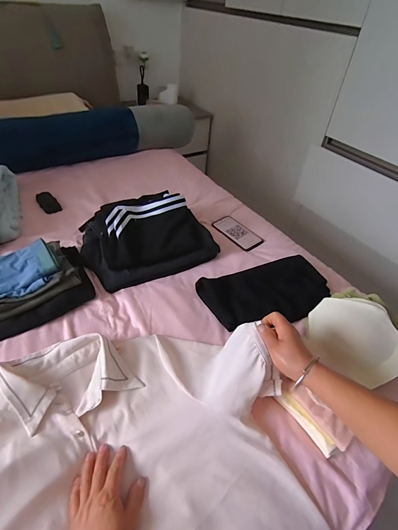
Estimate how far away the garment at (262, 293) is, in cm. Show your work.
Opposite edges: (208, 309), (326, 281)
True size parallel to the image plane ≈ 29.4 cm
Size in pixels = √((326 − 208)² + (309 − 281)²) = 121 px
Focal length ≈ 310 px
Distance = focal length × true size / size in pixels = 310 × 29.4 / 121 = 75.3 cm
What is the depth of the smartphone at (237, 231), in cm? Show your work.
Opposite edges: (217, 220), (256, 247)
True size parallel to the image plane ≈ 14.9 cm
Size in pixels = √((256 − 217)² + (247 − 220)²) = 47 px
Distance = focal length × true size / size in pixels = 310 × 14.9 / 47 = 98.3 cm
